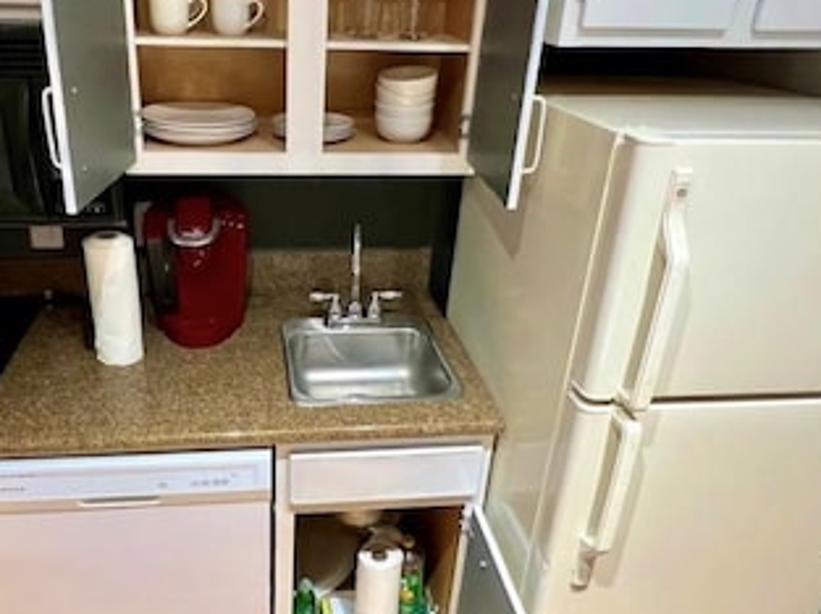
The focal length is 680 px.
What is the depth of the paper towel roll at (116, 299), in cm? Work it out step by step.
Opposite edges: (106, 230), (123, 368)
Physical size ≈ 30.5 cm
Apparent size = sqrt((123 - 106)^2 + (368 - 230)^2) = 139 px
Distance = focal length * physical size / apparent size = 680 * 30.5 / 139 = 149.2 cm
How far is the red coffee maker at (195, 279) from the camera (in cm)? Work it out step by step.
Opposite edges: (196, 191), (196, 348)
Physical size ≈ 37.2 cm
Apparent size = 348 - 191 = 157 px
Distance = focal length * physical size / apparent size = 680 * 37.2 / 157 = 161.1 cm
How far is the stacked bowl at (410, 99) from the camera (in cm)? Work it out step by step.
Opposite edges: (405, 64), (405, 144)
Physical size ≈ 17.6 cm
Apparent size = 144 - 64 = 80 px
Distance = focal length * physical size / apparent size = 680 * 17.6 / 80 = 149.6 cm
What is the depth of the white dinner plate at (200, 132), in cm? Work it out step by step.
Opposite edges: (144, 134), (256, 128)
Physical size ≈ 24.1 cm
Apparent size = sqrt((256 - 144)^2 + (134 - 128)^2) = 112 px
Distance = focal length * physical size / apparent size = 680 * 24.1 / 112 = 146.3 cm
